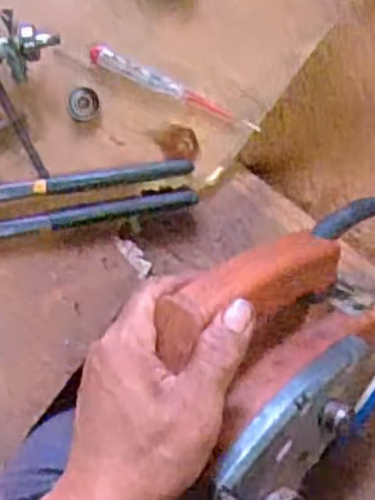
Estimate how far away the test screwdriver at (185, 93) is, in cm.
56.1
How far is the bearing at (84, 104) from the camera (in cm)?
55.6
